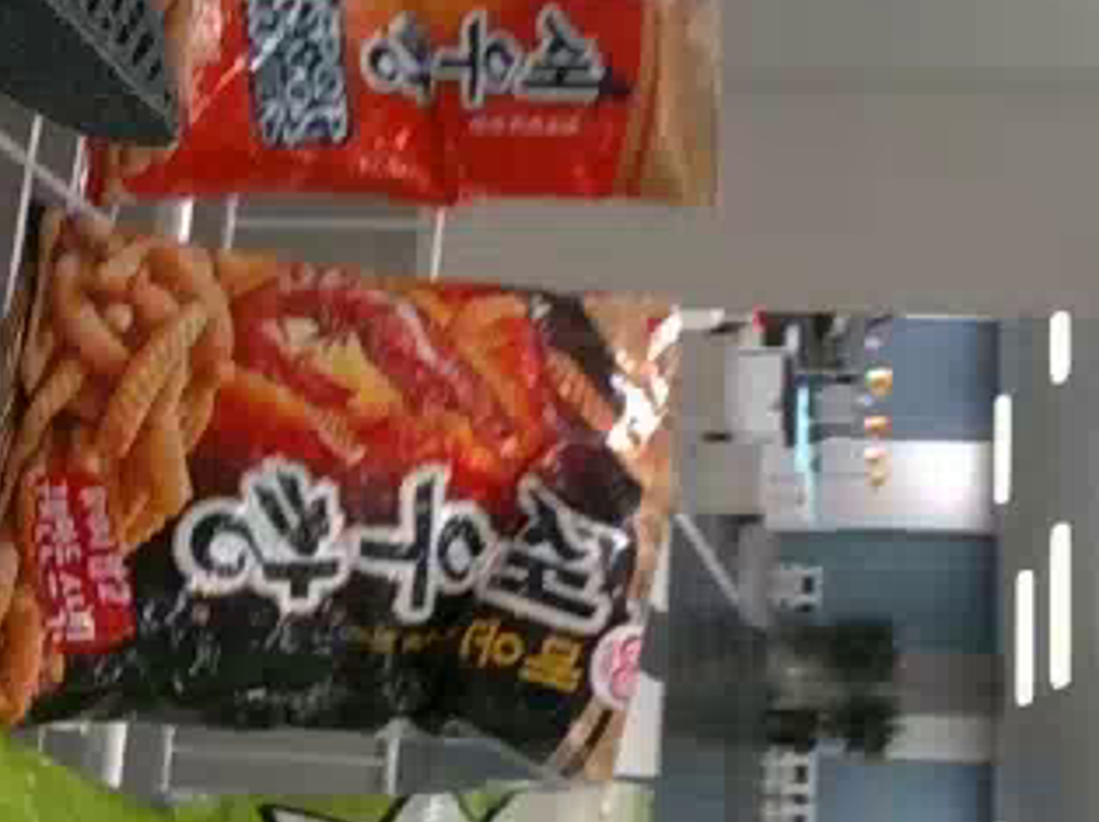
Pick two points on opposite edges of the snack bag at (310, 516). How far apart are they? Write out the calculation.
Real span ≈ 13.8 cm
Edge pixels: (279, 725), (348, 272)
Span in the image = √((348 − 279)² + (725 − 272)²) = 458 px
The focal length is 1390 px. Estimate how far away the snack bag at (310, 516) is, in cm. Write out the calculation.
Distance = focal length × real span ÷ span in the image = 1390 × 13.8 ÷ 458 = 41.9 cm
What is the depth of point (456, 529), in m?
0.411
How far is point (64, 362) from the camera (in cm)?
39.1
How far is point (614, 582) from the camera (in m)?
0.419
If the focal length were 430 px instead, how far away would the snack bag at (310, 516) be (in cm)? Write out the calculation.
Distance = focal length × real span ÷ span in the image = 430 × 13.8 ÷ 458 = 13.0 cm
